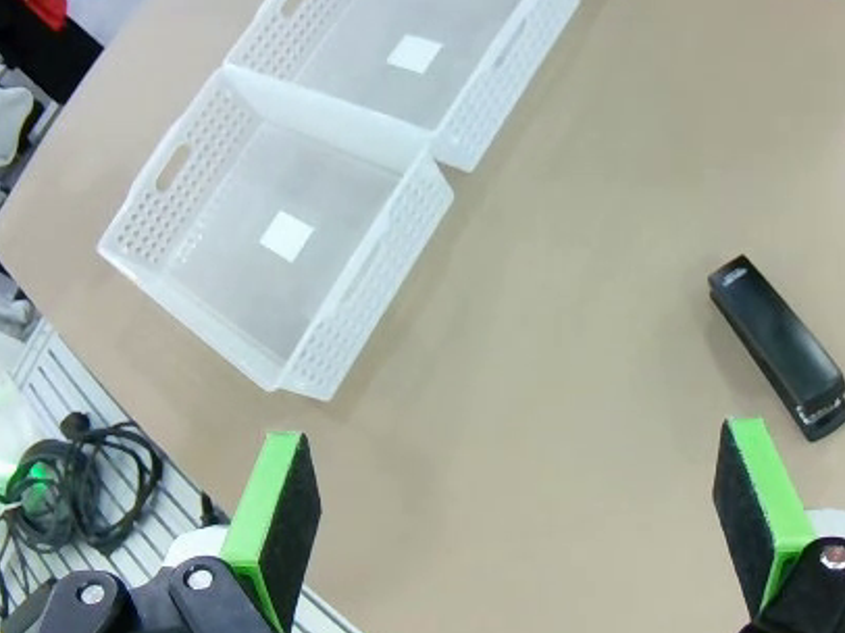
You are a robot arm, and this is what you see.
1. Quick check: width of the black oblong stapler at [806, 380], in centimetres?
3.6 cm.
